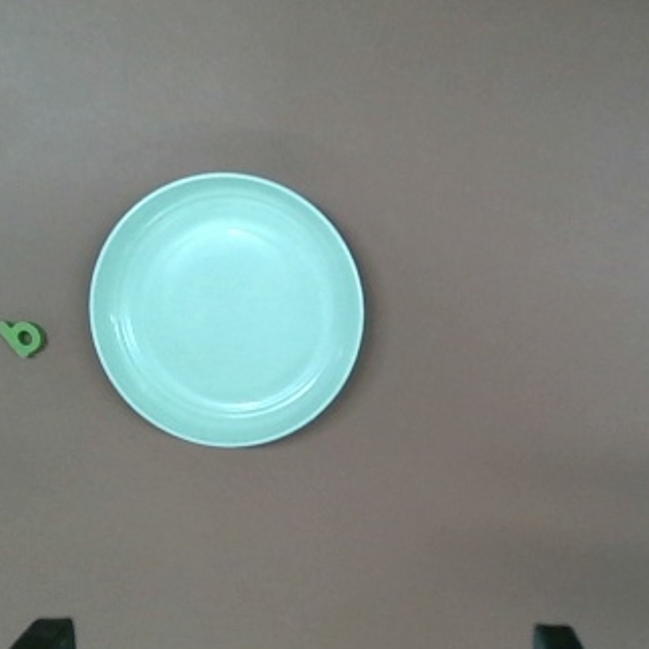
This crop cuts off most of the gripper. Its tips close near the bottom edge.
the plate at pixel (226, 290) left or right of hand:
Left
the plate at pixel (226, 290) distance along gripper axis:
16.9 inches
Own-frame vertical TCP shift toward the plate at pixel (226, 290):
Up
